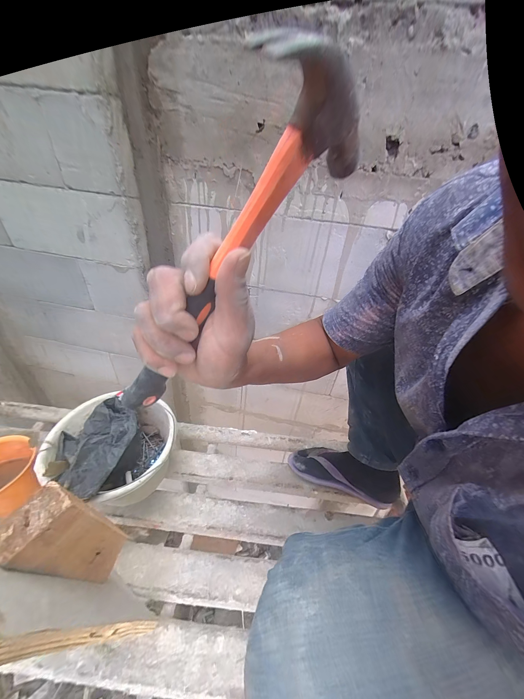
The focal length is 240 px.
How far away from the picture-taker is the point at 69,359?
1126 mm

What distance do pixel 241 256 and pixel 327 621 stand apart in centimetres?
22.7

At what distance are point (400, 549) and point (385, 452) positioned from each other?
32.2 centimetres

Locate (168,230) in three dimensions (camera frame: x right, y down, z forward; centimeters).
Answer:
(-27.2, -34.5, 71.0)

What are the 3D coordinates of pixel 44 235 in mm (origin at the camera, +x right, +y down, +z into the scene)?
(-692, -362, 780)

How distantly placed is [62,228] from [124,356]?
0.512 metres

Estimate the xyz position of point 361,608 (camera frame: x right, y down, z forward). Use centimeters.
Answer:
(6.1, 15.9, 15.1)

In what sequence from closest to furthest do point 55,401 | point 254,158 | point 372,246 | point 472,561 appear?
point 472,561 → point 254,158 → point 372,246 → point 55,401

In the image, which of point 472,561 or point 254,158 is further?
point 254,158

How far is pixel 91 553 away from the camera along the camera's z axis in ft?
0.946

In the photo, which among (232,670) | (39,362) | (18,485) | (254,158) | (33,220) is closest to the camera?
(232,670)

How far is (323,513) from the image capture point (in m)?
0.551

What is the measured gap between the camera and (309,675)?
134mm

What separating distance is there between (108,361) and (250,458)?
0.816 m

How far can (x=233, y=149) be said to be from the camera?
22.04 inches

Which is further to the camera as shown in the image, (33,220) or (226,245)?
(33,220)

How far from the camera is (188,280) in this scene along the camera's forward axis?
6.48 inches

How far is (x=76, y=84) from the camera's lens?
55.6 cm

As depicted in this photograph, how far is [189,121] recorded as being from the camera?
22.24 inches

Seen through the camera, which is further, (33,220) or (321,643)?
(33,220)

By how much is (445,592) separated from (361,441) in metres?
0.365

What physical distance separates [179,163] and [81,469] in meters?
0.702

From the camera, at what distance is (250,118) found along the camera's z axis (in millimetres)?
533
